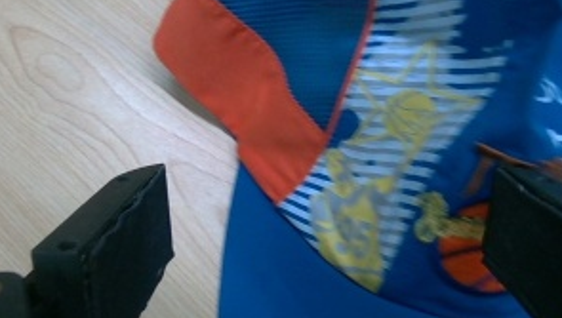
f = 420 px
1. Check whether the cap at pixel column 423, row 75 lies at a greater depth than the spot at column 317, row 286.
No.
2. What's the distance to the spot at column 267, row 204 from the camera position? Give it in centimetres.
15.8 cm.
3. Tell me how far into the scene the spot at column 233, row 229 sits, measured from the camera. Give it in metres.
0.160 m.
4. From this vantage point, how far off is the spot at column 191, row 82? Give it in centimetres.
16.9 cm.
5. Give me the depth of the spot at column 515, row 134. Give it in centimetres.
9.5 cm.
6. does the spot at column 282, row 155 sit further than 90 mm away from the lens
Yes.
